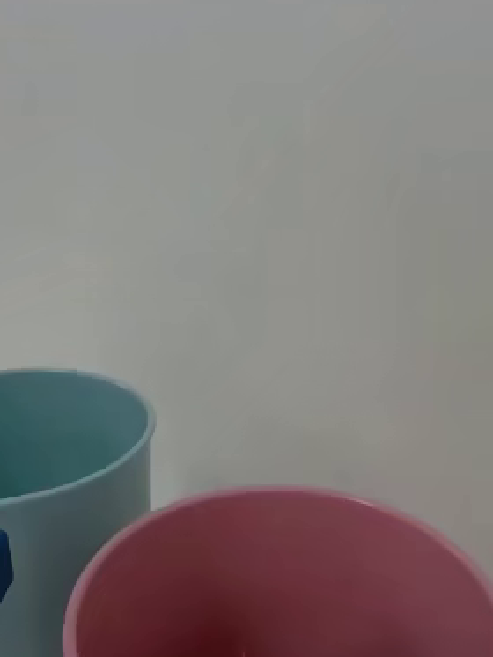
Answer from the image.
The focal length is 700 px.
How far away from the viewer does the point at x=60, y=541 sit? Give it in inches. 13.4
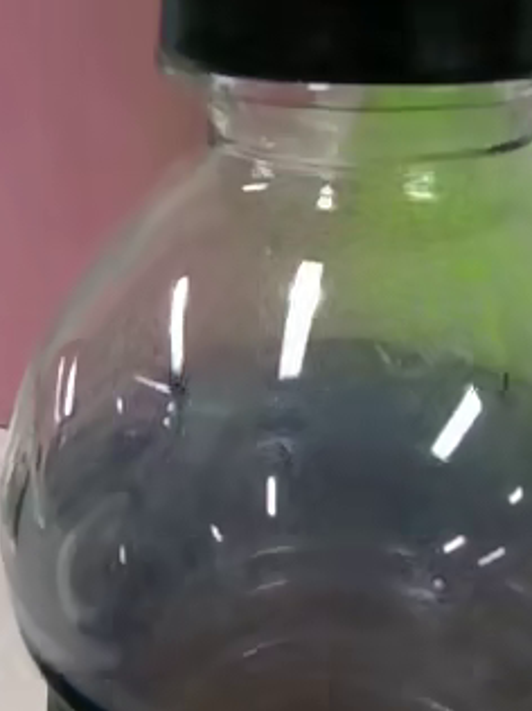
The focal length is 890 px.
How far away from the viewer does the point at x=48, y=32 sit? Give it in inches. 10.4
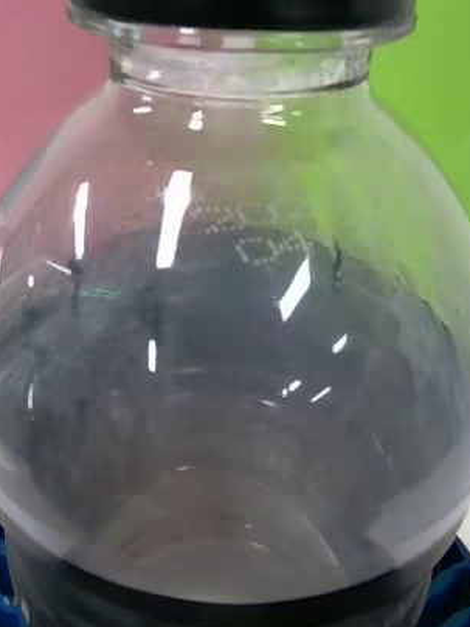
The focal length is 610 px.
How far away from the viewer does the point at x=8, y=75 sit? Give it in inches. 9.7
